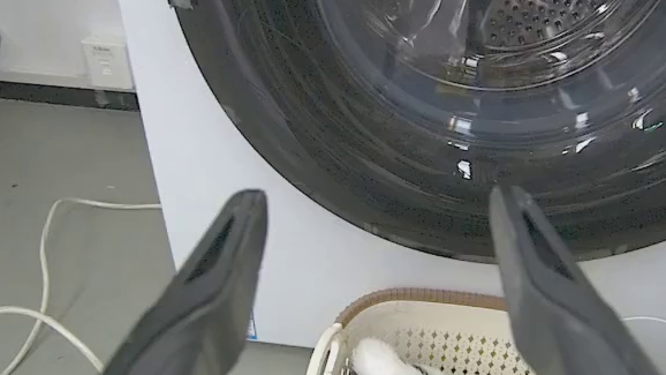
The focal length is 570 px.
Prompt: Please estimate how far the spot at (279, 284) lies from the spot at (281, 304).
a: 0.5 in
b: 1.9 in
c: 1.3 in
d: 0.8 in
Response: c

Prompt: Need depth of the spot at (416, 192) from the camera.
a: 33.7 in
b: 9.7 in
c: 18.1 in
Response: c

Prompt: How far does the camera sit from the spot at (281, 304)?
a: 43.9 in
b: 24.7 in
Response: b

Prompt: How far is the spot at (279, 284) from me, looking through this camera?
a: 43.2 in
b: 23.9 in
Response: b

Prompt: closest to cam between the spot at (178, 204) and the spot at (273, 335)?
a: the spot at (178, 204)
b: the spot at (273, 335)
Response: a

Prompt: Please tell me the depth of the spot at (85, 368) as seen from the camera.
a: 59.6 in
b: 12.6 in
c: 27.4 in
d: 5.8 in
Response: c

Prompt: What is the depth value of the spot at (478, 88)?
a: 33.8 in
b: 18.5 in
Response: b

Prompt: How far is the spot at (416, 192) away from the spot at (273, 335)?
a: 11.6 in
b: 20.3 in
Response: a

